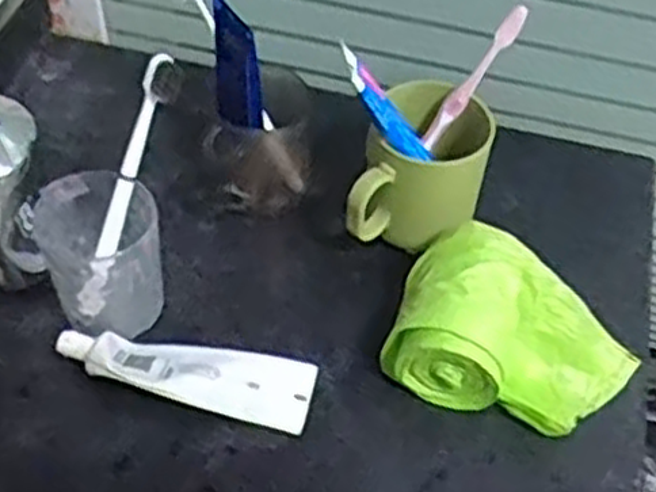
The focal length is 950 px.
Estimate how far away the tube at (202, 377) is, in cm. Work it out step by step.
Edges: (58, 336), (311, 400)
Actual size ≈ 16.6 cm
Size in the image = √((311 − 58)² + (400 − 336)²) = 261 px
Distance = focal length × actual size ÷ size in the image = 950 × 16.6 ÷ 261 = 60.4 cm
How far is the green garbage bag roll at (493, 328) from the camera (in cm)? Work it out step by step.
Edges: (410, 268), (576, 427)
Actual size ≈ 14.8 cm
Size in the image = √((576 − 410)² + (427 − 268)²) = 230 px
Distance = focal length × actual size ÷ size in the image = 950 × 14.8 ÷ 230 = 61.1 cm
